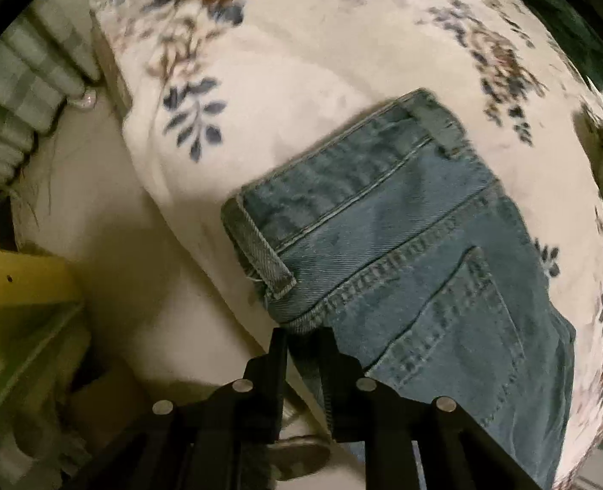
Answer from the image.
- I need to know: is the surface at column 366, row 279 over 3 inches from the camera? True or false?
- true
- From where the camera stands, is the surface at column 278, row 284 or the surface at column 83, row 160 closer?
- the surface at column 278, row 284
- Is the distance from the camera to the surface at column 395, row 67 smaller than the distance from the camera to the surface at column 216, row 203? True or false?
- false
- Is the surface at column 139, row 378 set back farther from the camera than the surface at column 338, row 91? True or false?
- true
- How far from the surface at column 216, row 203 is the surface at column 338, row 91 in inches?
- ~5 inches
- Taking depth into account, what's the distance between the surface at column 395, row 67 and the surface at column 139, row 378 in inches?
- ~32 inches
- The surface at column 366, row 279 and the surface at column 83, row 160: distance in inches?
- ~35 inches
